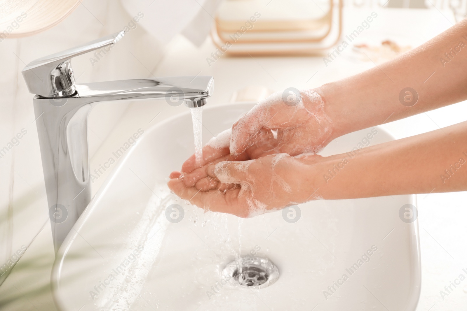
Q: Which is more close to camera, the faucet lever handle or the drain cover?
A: faucet lever handle
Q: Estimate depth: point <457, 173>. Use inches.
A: 24.9
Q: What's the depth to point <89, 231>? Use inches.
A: 27.7
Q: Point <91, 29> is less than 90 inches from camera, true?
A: Yes.
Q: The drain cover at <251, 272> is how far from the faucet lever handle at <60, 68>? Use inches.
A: 13.2
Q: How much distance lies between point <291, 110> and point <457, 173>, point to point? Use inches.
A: 9.8
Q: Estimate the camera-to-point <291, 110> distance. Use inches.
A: 32.1
